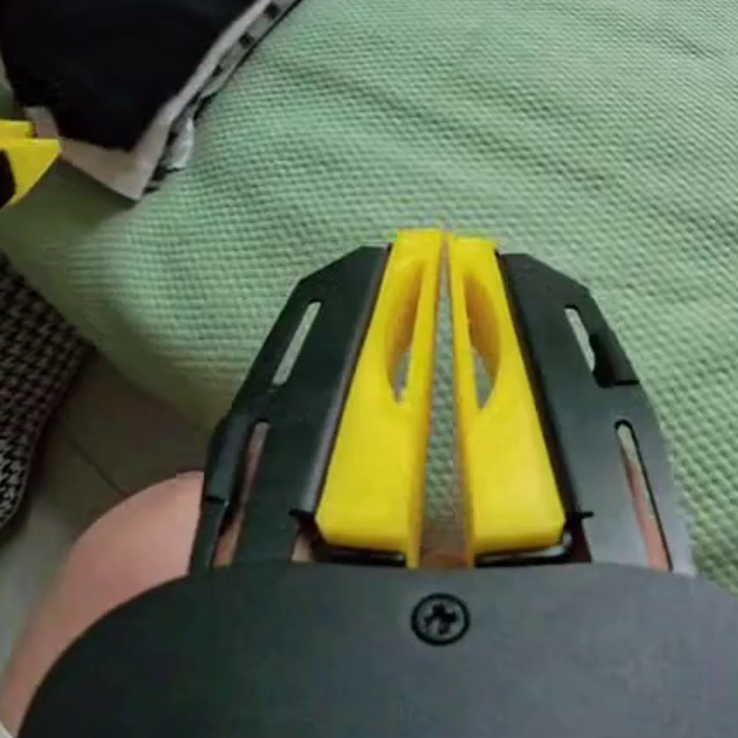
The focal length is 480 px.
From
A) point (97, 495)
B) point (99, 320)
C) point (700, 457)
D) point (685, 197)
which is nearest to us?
point (700, 457)

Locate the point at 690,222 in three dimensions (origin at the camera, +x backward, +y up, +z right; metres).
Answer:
(-0.227, 0.078, 0.186)

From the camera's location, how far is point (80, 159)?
316 millimetres

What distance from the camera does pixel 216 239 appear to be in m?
0.308

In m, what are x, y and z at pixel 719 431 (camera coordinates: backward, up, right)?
(-0.199, -0.040, 0.169)

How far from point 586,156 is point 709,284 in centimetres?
10.9

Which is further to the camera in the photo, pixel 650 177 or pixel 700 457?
pixel 650 177

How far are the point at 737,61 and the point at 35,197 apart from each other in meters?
0.601

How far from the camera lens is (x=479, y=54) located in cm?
28.4

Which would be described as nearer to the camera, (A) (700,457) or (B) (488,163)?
(A) (700,457)

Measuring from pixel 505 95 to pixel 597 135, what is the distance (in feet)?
0.226

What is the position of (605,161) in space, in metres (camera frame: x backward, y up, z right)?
(-0.249, 0.123, 0.144)

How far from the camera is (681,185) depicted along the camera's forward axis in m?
0.232

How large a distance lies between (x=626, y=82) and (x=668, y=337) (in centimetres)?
18.7

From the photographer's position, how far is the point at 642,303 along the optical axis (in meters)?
0.225

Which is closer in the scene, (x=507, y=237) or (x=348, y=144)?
(x=507, y=237)

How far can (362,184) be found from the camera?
284 mm

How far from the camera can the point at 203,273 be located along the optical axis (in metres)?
0.305

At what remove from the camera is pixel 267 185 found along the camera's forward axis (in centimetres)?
30.4

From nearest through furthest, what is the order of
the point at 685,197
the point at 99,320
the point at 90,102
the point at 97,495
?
the point at 685,197
the point at 90,102
the point at 99,320
the point at 97,495

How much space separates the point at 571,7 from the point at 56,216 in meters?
0.461

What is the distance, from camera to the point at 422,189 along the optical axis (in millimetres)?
271

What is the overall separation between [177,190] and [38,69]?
16.0 cm
